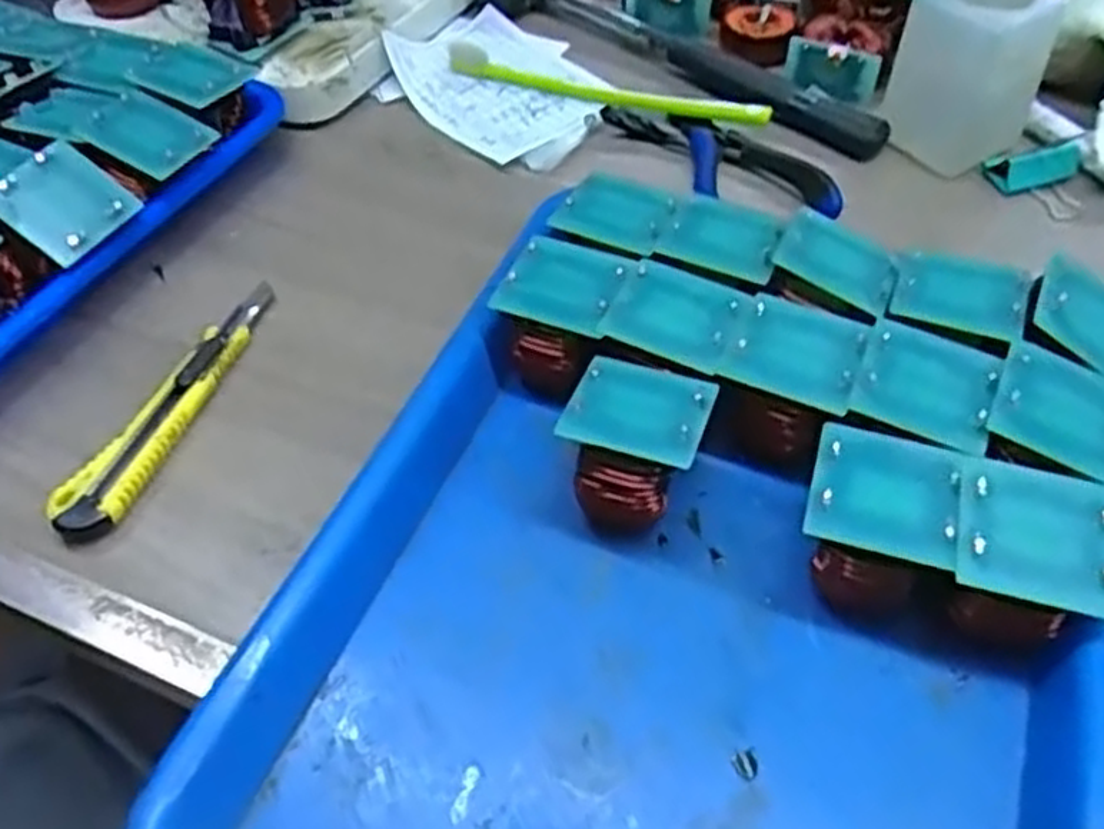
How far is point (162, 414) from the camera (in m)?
0.39
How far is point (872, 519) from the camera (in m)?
0.30
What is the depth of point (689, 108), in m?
0.53
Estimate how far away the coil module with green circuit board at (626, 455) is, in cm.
34.9
